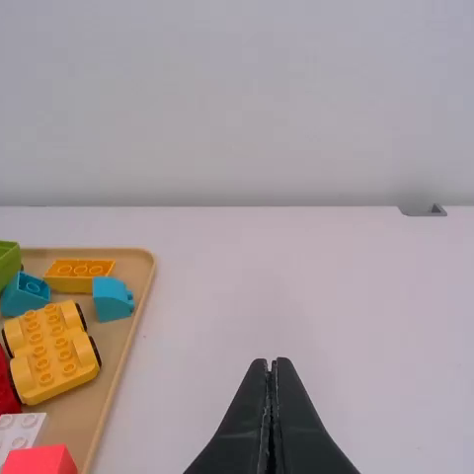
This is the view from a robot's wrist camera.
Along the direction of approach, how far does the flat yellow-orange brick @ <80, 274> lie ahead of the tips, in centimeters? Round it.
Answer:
roughly 26 cm
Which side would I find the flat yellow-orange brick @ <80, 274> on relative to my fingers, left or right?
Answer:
left
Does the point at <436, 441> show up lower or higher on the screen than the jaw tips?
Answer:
lower
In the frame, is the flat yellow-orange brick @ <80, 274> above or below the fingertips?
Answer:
above
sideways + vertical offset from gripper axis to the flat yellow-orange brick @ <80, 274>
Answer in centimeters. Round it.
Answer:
19 cm to the left, 13 cm down
